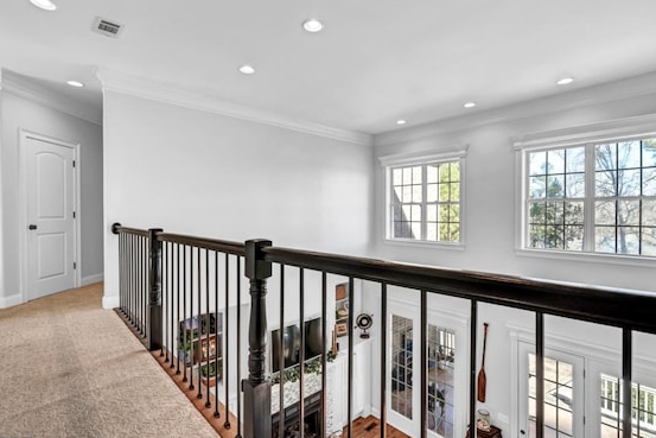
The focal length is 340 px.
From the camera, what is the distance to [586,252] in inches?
159

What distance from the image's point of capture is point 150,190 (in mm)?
3858

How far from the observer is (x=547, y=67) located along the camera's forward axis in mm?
3344

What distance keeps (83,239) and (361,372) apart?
16.4 ft

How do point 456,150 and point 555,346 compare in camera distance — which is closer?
point 555,346

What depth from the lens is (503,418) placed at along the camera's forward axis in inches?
185

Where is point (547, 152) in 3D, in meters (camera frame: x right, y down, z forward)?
(2.91, -0.88, 4.40)

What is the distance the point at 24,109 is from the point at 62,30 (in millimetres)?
1804

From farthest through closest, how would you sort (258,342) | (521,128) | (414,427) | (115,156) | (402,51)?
(414,427)
(521,128)
(115,156)
(402,51)
(258,342)

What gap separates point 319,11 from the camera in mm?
2467

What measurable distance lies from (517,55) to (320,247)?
3.80 m

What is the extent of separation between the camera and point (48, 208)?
171 inches

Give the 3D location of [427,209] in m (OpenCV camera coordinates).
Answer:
(1.74, -0.17, 5.87)

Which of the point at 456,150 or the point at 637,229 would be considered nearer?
the point at 637,229

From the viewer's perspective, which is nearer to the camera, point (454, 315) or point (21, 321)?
point (21, 321)

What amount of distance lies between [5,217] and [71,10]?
99.6 inches

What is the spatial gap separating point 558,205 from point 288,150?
3803 millimetres

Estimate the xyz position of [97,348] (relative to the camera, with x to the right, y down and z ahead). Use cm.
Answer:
(-169, 94, 257)

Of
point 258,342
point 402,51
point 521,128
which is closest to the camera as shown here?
point 258,342

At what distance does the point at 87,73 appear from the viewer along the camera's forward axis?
358 cm

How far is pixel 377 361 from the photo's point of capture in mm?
6810

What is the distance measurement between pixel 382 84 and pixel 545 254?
299 cm

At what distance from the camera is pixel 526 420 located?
4.36 metres
